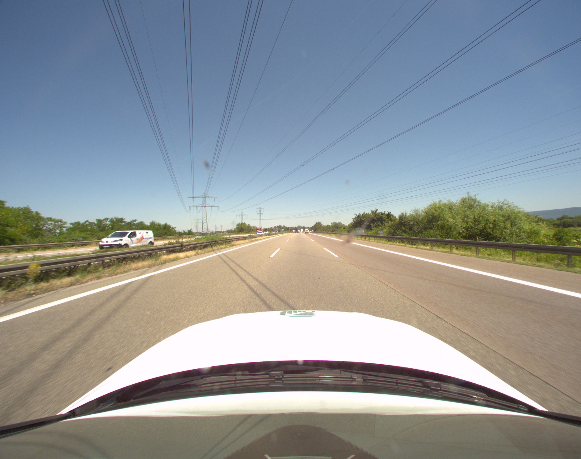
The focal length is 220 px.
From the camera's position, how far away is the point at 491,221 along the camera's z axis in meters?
19.0

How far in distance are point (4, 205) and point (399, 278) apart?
35741 mm

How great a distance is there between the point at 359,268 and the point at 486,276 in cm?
389

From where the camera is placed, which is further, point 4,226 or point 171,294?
point 4,226

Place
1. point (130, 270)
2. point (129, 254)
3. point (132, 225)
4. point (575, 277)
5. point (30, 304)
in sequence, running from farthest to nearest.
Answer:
1. point (132, 225)
2. point (129, 254)
3. point (130, 270)
4. point (575, 277)
5. point (30, 304)

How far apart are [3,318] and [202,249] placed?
13.3 metres

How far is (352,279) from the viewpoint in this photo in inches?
264

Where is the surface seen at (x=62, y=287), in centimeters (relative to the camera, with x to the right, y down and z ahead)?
(-685, 173, 642)

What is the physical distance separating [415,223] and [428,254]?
1510 cm

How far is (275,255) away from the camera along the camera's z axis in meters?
13.6

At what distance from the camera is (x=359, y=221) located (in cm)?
4795

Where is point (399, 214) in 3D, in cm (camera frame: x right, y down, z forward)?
(1360, -175, 2803)

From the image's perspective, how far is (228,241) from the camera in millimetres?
24394

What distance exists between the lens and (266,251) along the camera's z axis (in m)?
16.3

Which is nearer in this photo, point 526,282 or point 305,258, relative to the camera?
point 526,282

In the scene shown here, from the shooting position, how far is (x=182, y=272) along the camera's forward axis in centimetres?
831

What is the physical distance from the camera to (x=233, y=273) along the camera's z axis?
26.0ft

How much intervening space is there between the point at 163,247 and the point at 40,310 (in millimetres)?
8589

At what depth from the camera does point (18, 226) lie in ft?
75.9

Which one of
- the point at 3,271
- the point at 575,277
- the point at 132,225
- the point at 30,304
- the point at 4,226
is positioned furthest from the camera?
the point at 132,225

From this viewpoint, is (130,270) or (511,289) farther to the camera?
(130,270)

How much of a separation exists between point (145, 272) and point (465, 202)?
30.4 m

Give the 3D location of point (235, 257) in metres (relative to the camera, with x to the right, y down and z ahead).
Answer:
(-3.56, 1.71, 12.98)
